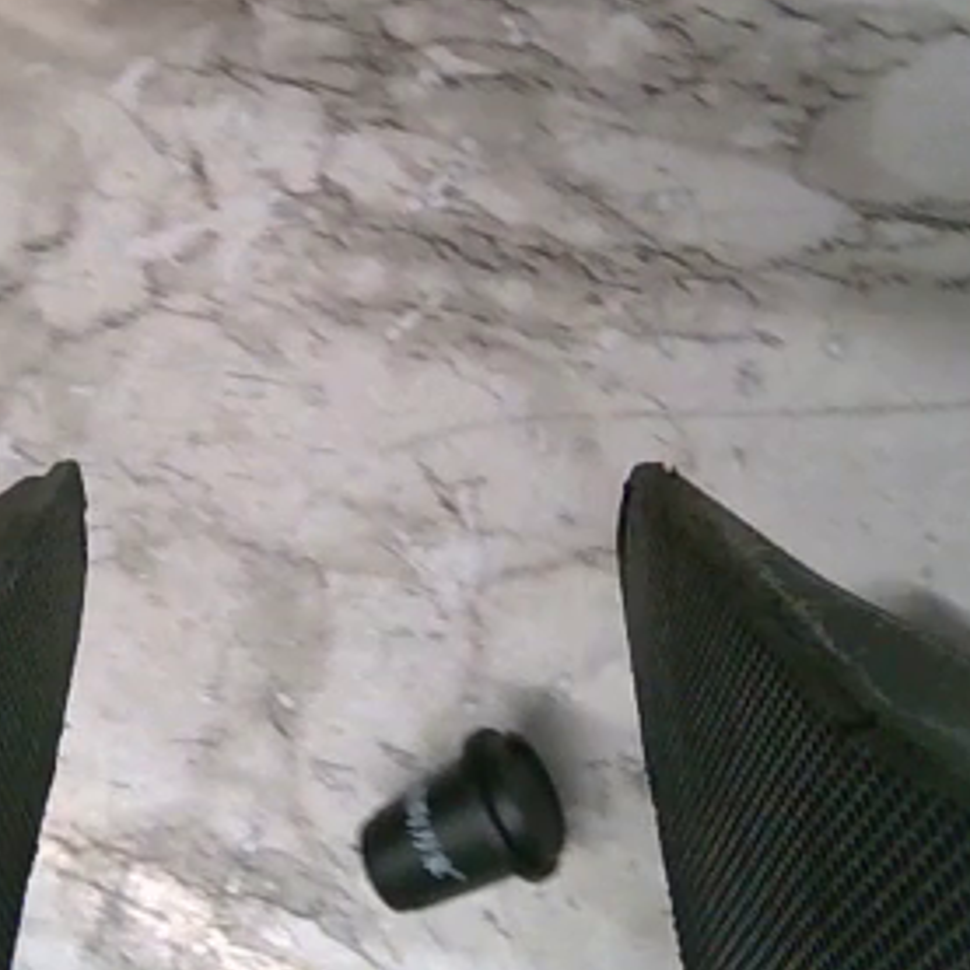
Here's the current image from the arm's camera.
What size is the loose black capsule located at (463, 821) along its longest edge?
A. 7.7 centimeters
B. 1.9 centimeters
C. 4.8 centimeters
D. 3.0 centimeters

C.

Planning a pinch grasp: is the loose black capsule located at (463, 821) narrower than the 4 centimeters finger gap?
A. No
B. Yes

B.

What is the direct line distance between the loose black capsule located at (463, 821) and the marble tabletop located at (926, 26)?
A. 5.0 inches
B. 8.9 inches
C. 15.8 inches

B.

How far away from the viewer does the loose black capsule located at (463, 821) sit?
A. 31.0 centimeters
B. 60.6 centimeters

A.

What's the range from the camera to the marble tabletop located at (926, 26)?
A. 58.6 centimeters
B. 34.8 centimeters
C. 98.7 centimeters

B.

